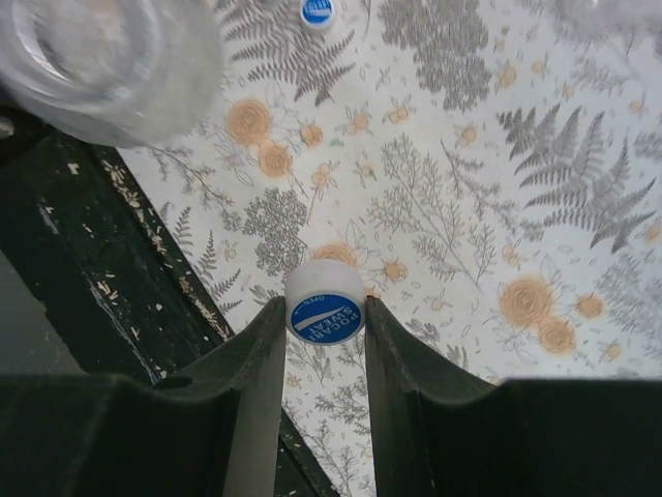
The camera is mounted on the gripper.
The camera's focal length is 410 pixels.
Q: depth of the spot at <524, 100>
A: I'd estimate 34.3 cm.
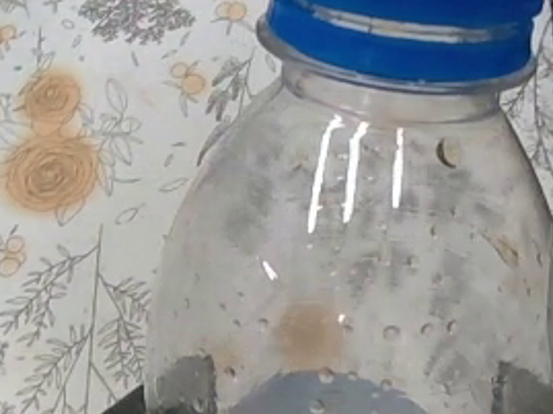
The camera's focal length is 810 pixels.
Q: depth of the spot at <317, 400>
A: I'd estimate 9.2 cm.
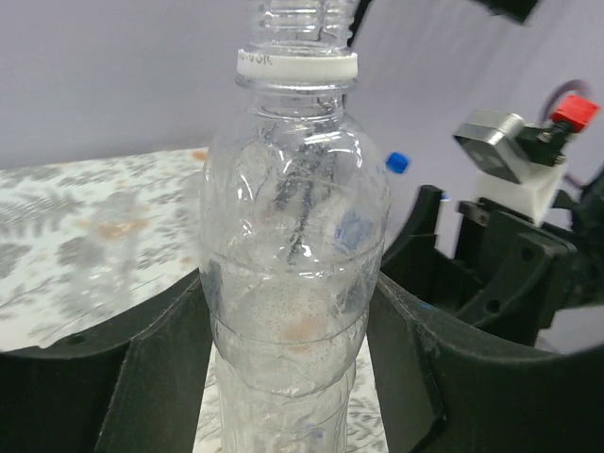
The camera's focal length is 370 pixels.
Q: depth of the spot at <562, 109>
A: I'd estimate 20.3 cm.
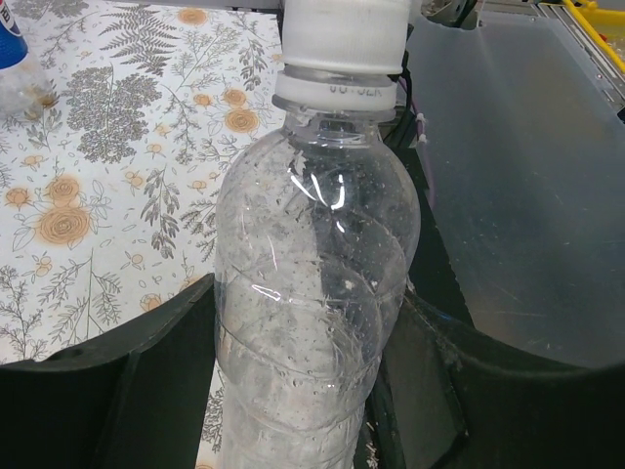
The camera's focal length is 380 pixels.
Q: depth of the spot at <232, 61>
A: I'd estimate 50.8 cm.
